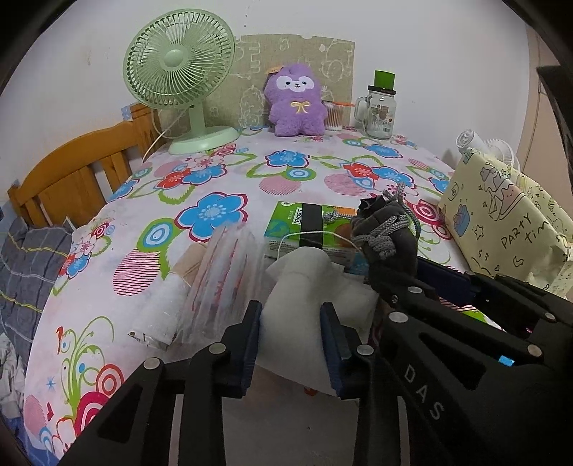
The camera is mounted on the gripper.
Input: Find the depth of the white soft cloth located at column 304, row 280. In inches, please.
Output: 5.0
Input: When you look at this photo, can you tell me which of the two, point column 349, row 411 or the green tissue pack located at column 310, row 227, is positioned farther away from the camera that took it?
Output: green tissue pack located at column 310, row 227
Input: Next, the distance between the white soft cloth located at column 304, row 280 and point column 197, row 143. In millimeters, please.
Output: 423
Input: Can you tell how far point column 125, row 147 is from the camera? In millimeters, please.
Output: 467
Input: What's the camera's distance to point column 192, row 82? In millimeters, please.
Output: 284
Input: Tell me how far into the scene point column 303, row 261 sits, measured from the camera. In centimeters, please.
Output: 13.8
